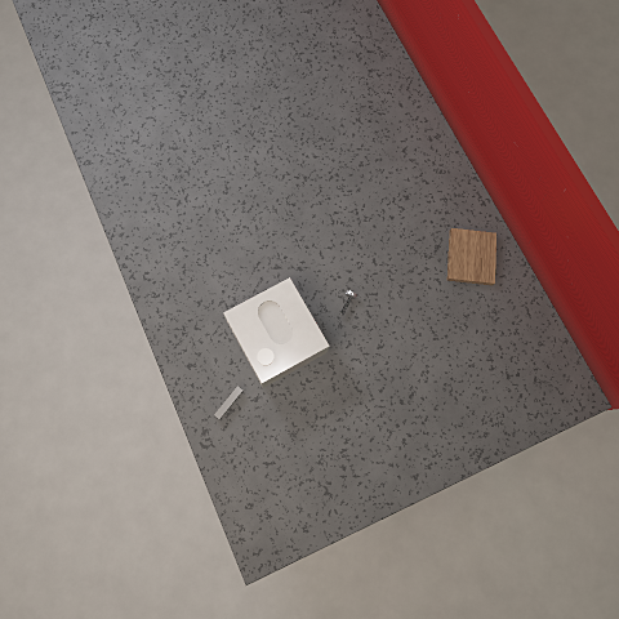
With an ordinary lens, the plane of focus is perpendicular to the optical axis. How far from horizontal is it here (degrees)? 14°
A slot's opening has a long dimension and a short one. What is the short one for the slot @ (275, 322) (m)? 0.040 m
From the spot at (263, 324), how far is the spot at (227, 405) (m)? 0.156 m
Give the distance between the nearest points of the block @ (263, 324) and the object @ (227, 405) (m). 0.033 m
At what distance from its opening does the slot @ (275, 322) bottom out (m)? 0.007 m
